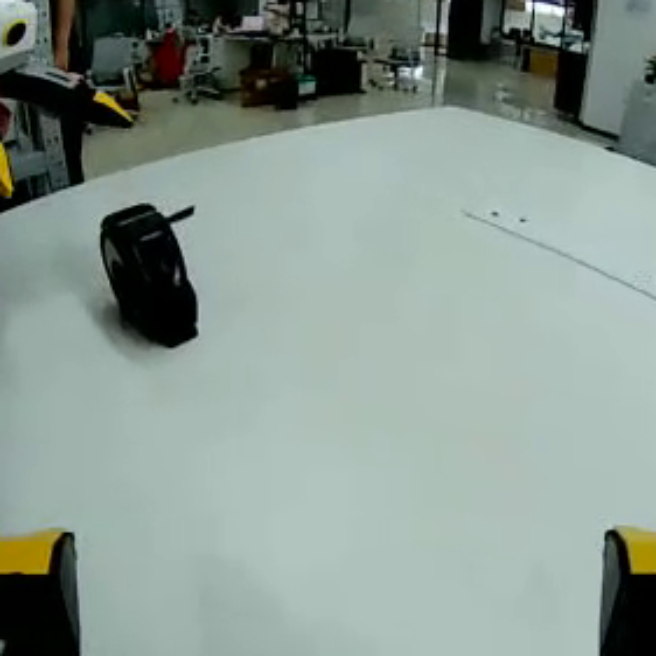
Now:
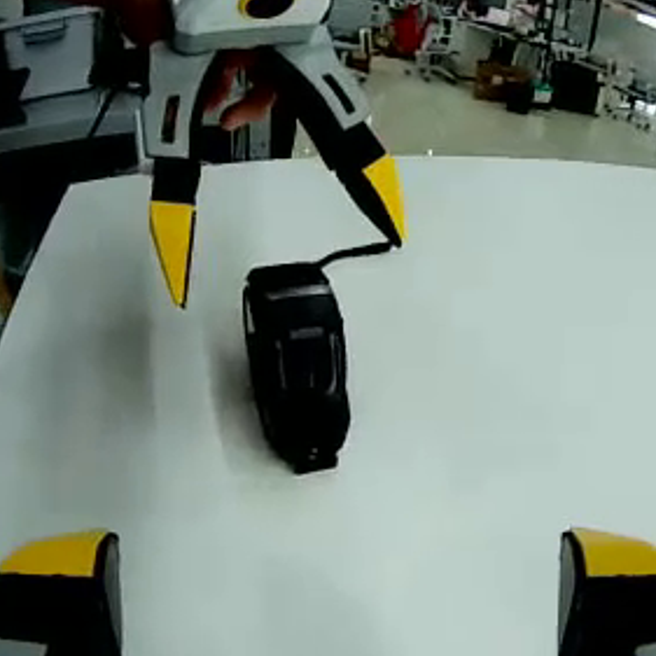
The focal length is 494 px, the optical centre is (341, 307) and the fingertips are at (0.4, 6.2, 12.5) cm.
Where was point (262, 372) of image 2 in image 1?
[129, 282]
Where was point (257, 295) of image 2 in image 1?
[112, 228]
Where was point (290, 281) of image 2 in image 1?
[131, 213]
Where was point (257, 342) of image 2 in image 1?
[120, 263]
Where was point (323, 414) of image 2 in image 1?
[177, 299]
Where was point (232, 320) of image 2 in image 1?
[91, 283]
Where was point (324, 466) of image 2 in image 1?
[189, 338]
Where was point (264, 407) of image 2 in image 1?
[134, 308]
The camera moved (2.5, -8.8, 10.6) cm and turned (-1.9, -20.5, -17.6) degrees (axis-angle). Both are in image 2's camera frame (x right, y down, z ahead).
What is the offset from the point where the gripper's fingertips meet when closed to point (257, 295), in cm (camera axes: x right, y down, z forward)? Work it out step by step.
In image 1: (112, 228)
Lens distortion: too large to triangulate
Depth by eye ≈ 24.3 cm
Right of the camera = (x − centre x) × depth ÷ focal length = (257 − 341) × 24.3 ÷ 494 = -4.1 cm
Down from the camera = (y − centre y) × depth ÷ focal length = (295 − 307) × 24.3 ÷ 494 = -0.6 cm
From the fingertips = (right, down, depth) − fingertips = (-4.1, -0.6, 24.3) − (0.4, 6.2, 12.5) = (-4.5, -6.8, 11.8) cm
Between the fingers? no
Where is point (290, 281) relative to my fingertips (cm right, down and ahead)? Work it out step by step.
In image 1: (131, 213)
Lens distortion: too large to triangulate
Depth by eye ≈ 24.5 cm
Right of the camera = (x − centre x) × depth ÷ focal length = (290 − 341) × 24.5 ÷ 494 = -2.5 cm
Down from the camera = (y − centre y) × depth ÷ focal length = (281 − 307) × 24.5 ÷ 494 = -1.3 cm
From the fingertips = (right, down, depth) − fingertips = (-2.5, -1.3, 24.5) − (0.4, 6.2, 12.5) = (-2.9, -7.5, 12.0) cm
Between the fingers? no
